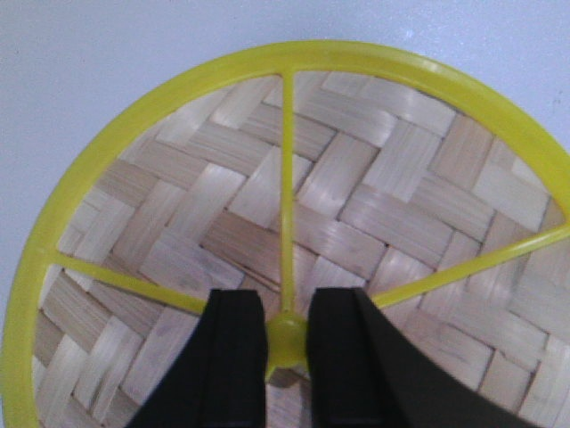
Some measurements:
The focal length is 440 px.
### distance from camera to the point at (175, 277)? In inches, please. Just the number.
5.4

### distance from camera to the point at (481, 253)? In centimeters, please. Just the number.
13.3

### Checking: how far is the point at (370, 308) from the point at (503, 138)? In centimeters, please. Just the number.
8.4

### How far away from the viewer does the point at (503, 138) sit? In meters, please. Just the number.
0.146

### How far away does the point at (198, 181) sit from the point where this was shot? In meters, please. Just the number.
0.148

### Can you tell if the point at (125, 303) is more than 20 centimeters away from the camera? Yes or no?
no

